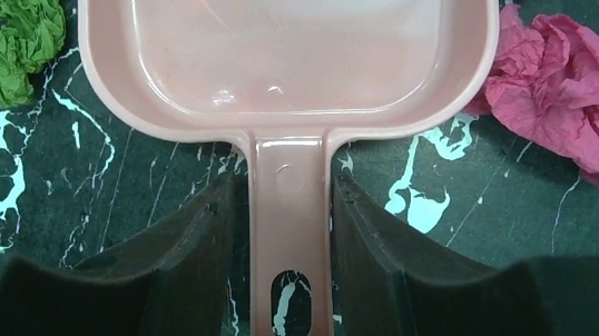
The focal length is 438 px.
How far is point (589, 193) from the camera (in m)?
0.165
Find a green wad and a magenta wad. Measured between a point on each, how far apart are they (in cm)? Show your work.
Green wad: pixel (28, 17), depth ≈ 17.6 cm
Magenta wad: pixel (576, 89), depth ≈ 14.1 cm
Gap across the image ≈ 20.2 cm
Depth gap = 17.6 − 14.1 = 3.5 cm
Straight-line distance = √(gap across the image² + depth gap²) = √(20.2² + 3.5²) = 20.5 cm
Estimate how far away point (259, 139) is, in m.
0.137
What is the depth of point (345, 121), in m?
0.158
